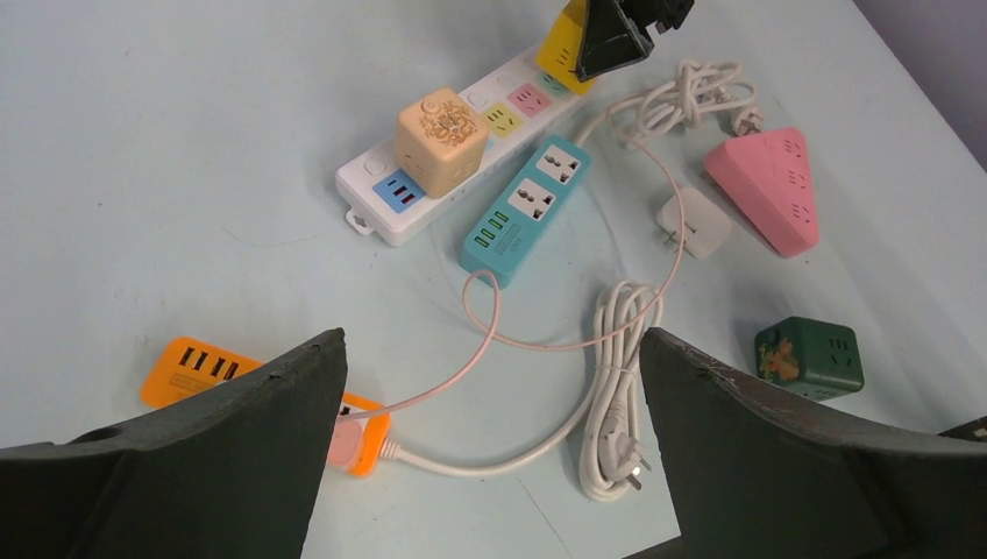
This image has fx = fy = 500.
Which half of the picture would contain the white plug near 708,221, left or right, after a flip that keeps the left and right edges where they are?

right

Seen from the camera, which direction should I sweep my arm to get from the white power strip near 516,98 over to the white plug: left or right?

right

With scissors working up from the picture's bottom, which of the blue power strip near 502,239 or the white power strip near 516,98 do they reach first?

the blue power strip

